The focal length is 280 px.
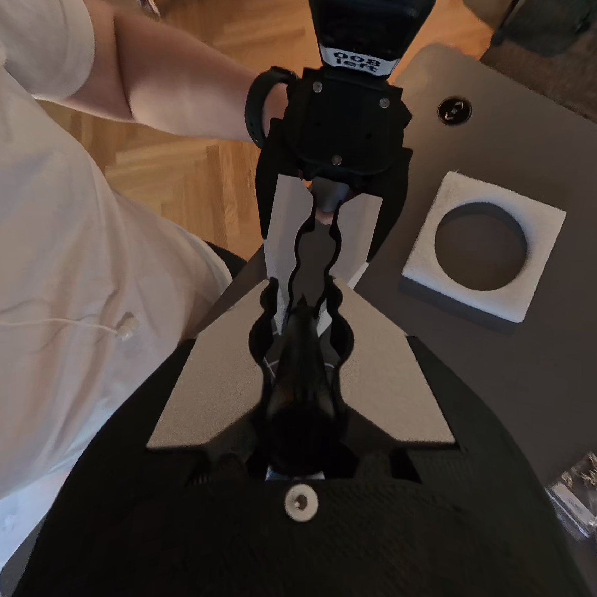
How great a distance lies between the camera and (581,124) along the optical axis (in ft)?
0.95

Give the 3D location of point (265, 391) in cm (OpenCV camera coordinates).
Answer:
(-0.9, 2.5, 7.6)

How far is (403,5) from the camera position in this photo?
9.3cm

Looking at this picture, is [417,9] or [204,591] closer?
[204,591]

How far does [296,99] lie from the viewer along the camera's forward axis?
0.557 ft

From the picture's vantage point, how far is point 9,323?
0.20 metres

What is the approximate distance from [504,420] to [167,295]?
0.35 metres

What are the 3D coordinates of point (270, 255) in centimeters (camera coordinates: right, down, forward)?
(-1.7, -2.7, 18.1)

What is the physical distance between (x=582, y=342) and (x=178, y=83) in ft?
1.50

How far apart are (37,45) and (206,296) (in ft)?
0.84

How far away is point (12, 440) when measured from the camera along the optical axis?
0.21 metres

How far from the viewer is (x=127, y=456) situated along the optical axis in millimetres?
62

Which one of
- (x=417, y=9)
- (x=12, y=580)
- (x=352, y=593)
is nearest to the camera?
(x=352, y=593)

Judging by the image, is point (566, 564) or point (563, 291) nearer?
point (566, 564)

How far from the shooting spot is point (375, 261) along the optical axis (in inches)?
11.64

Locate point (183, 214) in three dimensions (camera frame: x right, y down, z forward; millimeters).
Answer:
(-605, -441, 1524)

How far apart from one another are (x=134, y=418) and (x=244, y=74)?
0.30 meters

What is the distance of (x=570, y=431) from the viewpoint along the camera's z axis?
0.25m

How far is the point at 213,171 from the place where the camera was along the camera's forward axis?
60.65 inches

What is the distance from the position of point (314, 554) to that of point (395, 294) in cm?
26.7

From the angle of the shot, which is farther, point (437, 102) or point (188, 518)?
point (437, 102)

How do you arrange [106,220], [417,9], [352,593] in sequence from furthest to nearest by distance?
[106,220] > [417,9] > [352,593]

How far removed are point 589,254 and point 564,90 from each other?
1.79 meters
